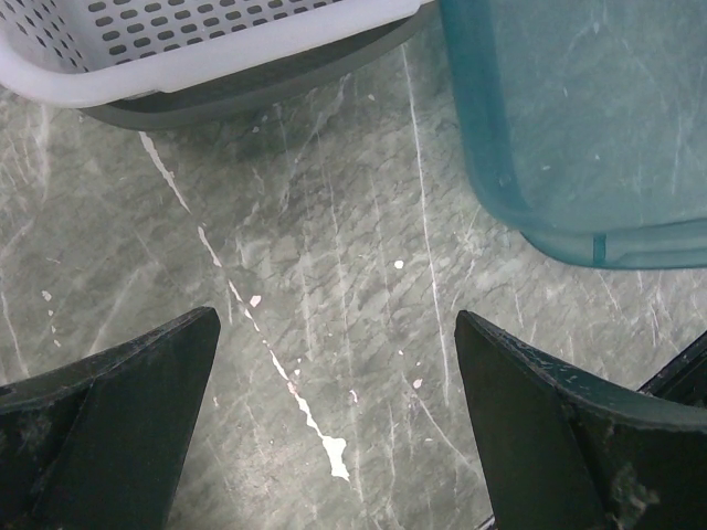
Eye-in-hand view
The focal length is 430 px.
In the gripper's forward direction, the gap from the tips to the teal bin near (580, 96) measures 12 inches.
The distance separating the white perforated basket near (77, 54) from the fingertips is 10 inches.
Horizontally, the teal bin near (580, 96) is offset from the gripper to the right.
